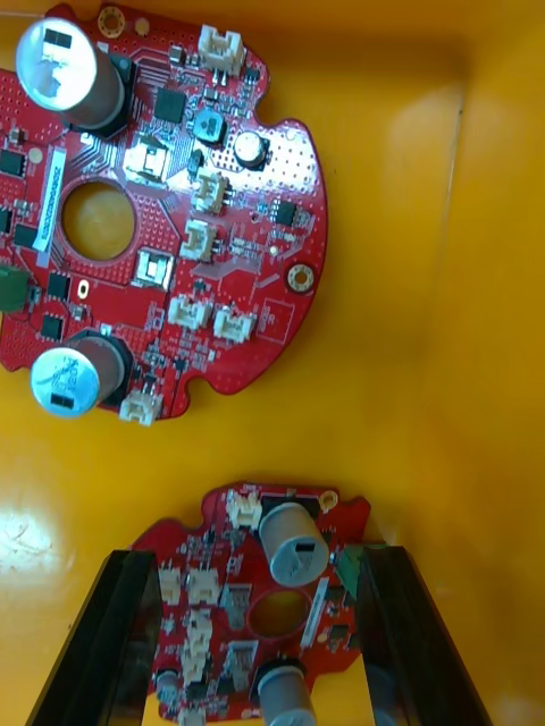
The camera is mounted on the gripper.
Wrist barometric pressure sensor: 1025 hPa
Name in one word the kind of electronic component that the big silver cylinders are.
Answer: Capacitors
What's the distance from my viewpoint to the spot at <294, 112> in centimetres?
Answer: 10.8cm
From the camera's point of view, how much farther is the spot at <409, 403> than the spot at <478, 49> in centimetres?
Answer: 2.8cm
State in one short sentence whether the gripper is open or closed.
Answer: The gripper is open.
is the small red board at <256, 607> behind the larger board at <148, 216> depth-wise
(Y/N)
Answer: Y
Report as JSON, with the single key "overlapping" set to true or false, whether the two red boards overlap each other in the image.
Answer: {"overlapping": false}
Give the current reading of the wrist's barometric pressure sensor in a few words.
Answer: 1025 hPa
Give the depth of the bin wall at <500, 340> relative to the camera. Answer in centimetres.
Answer: 9.5cm
